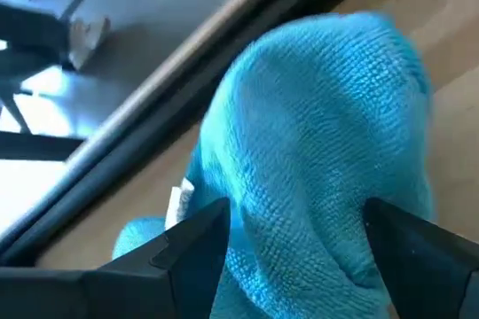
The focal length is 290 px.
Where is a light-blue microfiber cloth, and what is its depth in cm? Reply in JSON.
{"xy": [321, 133], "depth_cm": 9.5}
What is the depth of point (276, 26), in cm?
12.6
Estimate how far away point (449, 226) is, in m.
0.10
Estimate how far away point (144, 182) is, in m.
0.17
